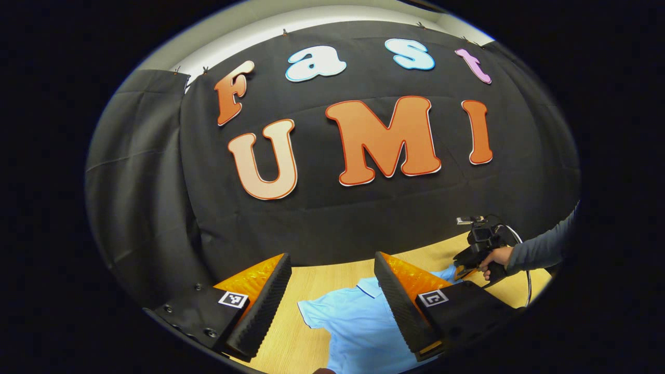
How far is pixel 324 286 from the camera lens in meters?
0.54

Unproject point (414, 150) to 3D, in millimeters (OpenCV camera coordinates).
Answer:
(291, -164, 519)

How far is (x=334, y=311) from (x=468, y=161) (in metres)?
0.79

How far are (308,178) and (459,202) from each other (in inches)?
24.88

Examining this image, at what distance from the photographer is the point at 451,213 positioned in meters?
0.57

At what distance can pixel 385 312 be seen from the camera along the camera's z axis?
348 millimetres

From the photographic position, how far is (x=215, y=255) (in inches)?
24.37

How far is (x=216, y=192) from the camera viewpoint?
25.86 inches

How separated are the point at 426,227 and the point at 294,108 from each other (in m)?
0.75

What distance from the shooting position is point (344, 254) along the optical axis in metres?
0.66

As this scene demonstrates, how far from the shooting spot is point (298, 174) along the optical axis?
0.59 m

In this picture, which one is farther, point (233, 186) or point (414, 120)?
point (233, 186)

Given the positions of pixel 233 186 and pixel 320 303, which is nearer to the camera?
pixel 320 303

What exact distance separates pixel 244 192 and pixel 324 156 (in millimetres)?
377

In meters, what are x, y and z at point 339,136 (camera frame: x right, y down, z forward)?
(0.025, -0.218, 0.543)

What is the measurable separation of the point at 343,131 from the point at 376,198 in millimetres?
291

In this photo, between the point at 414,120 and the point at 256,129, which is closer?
the point at 414,120

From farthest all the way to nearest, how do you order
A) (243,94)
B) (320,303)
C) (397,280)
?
(243,94)
(320,303)
(397,280)

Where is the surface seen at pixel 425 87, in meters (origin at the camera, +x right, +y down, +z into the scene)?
(0.361, -0.461, 0.442)

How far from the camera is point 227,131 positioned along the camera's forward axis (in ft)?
1.98

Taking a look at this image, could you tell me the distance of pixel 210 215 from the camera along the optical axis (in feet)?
2.08

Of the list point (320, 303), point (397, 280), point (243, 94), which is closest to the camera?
point (397, 280)

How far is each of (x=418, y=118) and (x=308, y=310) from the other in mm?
843
